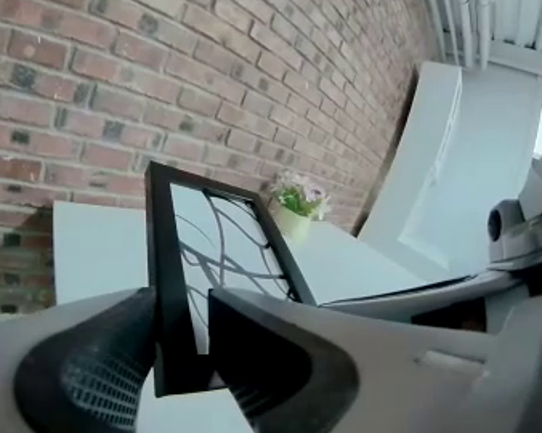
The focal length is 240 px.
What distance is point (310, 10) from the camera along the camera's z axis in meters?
0.618

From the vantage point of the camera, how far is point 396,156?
1.589m

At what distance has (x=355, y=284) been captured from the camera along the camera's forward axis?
2.286ft

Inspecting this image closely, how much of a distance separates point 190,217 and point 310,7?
2.647 ft

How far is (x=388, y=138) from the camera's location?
1573mm

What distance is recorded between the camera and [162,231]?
12.9 centimetres

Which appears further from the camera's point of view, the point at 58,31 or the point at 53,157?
the point at 53,157

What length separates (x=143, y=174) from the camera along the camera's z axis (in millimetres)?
488

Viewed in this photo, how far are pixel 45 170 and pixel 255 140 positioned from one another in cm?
56.1

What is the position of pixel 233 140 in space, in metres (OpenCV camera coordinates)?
(-0.095, -0.207, 0.638)

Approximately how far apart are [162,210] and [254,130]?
0.594 m

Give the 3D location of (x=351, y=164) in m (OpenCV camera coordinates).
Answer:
(0.423, -0.255, 1.282)

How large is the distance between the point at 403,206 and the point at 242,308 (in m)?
1.693

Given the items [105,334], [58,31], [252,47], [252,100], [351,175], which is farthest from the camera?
[351,175]

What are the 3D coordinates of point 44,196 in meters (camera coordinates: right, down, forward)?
(-0.444, -0.024, 0.340)

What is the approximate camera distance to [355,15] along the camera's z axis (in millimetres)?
792

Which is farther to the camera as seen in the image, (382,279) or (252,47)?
(382,279)

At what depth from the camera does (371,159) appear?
1468 mm

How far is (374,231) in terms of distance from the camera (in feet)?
5.465

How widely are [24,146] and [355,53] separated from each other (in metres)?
1.149

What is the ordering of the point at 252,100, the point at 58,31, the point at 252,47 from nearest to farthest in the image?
the point at 58,31 < the point at 252,47 < the point at 252,100

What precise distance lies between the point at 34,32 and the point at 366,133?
1.386 m
